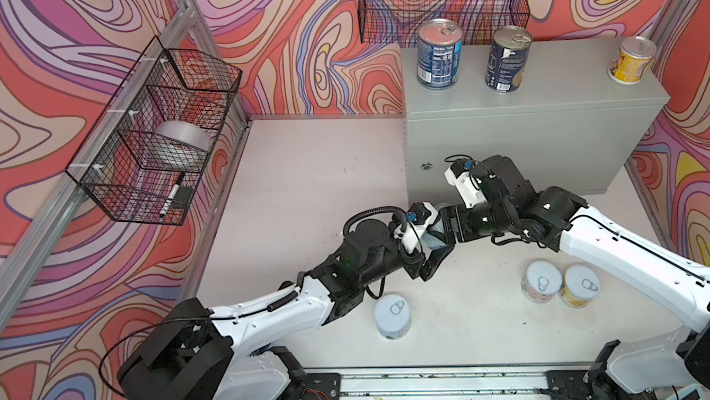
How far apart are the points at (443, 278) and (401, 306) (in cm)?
14.2
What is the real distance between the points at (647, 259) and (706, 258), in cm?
58.3
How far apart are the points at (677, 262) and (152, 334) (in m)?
0.616
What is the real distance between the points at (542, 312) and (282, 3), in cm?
97.2
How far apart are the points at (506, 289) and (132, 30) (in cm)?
96.7
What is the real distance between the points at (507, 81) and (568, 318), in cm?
53.3
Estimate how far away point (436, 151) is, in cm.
93.0
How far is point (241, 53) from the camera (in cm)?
109.7
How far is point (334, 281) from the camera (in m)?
0.621
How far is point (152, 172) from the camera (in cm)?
76.3
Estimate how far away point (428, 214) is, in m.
0.686
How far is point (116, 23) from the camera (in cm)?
74.1
